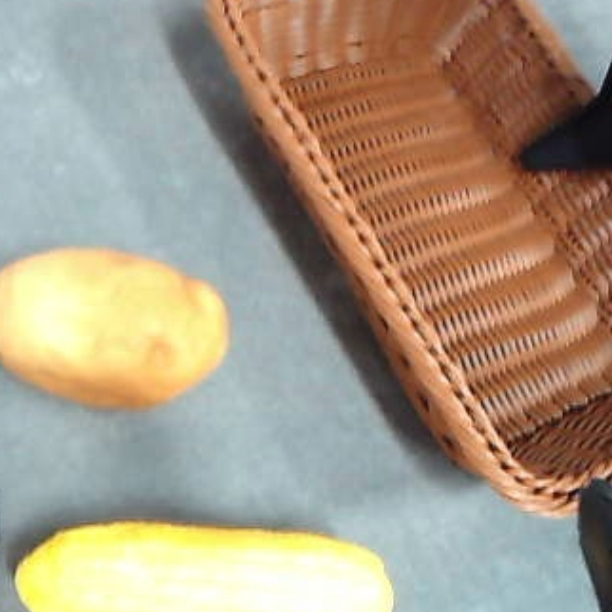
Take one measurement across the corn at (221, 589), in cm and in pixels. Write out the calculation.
Real size ~ 13.5 cm
Opposite edges: (15, 579), (391, 598)
Apparent size = sqrt((391 - 15)**2 + (598 - 579)**2) = 376 px
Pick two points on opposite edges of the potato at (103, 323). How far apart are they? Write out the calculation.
Real size ~ 5.8 cm
Opposite edges: (84, 401), (121, 253)
Apparent size = sqrt((121 - 84)**2 + (401 - 253)**2) = 153 px
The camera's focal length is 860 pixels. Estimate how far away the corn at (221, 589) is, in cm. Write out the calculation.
Distance from the camera = focal length * real size / apparent size = 860 * 13.5 / 376 = 30.9 cm
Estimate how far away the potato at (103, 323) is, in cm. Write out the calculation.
Distance from the camera = focal length * real size / apparent size = 860 * 5.8 / 153 = 32.6 cm
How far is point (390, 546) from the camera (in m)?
0.376
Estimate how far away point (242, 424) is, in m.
0.376
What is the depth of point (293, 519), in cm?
36.4
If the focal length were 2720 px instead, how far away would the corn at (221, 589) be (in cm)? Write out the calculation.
Distance from the camera = focal length * real size / apparent size = 2720 * 13.5 / 376 = 97.7 cm
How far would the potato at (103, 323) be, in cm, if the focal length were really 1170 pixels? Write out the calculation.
Distance from the camera = focal length * real size / apparent size = 1170 * 5.8 / 153 = 44.4 cm
